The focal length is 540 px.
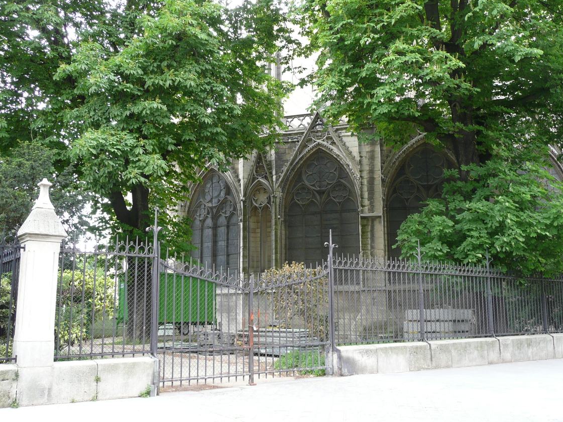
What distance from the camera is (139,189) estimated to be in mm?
14545

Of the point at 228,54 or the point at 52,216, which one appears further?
the point at 228,54

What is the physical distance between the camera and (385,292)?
378 inches

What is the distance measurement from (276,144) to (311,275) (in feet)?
40.2

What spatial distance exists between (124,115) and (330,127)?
32.2 feet

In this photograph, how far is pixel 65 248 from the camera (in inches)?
283

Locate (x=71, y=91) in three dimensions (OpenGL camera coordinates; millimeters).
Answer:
(-4993, 2843, -12923)

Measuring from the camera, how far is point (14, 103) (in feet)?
43.0

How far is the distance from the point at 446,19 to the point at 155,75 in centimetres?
826

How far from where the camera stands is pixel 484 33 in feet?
41.4

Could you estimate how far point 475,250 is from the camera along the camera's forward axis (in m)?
11.9

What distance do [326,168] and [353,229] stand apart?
8.41 ft

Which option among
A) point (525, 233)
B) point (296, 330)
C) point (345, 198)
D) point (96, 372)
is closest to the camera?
point (96, 372)

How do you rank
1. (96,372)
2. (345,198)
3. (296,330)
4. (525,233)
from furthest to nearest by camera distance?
(345,198), (296,330), (525,233), (96,372)

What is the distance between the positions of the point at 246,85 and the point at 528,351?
10.0 m

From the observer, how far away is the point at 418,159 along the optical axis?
65.7 ft

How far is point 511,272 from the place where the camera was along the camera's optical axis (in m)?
12.4

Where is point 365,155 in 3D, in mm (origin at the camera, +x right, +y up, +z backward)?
(3067, 2000, -19743)

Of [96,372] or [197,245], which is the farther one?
[197,245]

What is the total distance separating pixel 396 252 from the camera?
1956 cm

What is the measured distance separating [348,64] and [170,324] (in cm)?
835

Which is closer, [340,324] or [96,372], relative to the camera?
[96,372]

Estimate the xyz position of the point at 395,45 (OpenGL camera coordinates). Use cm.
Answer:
(248, 359, -1178)
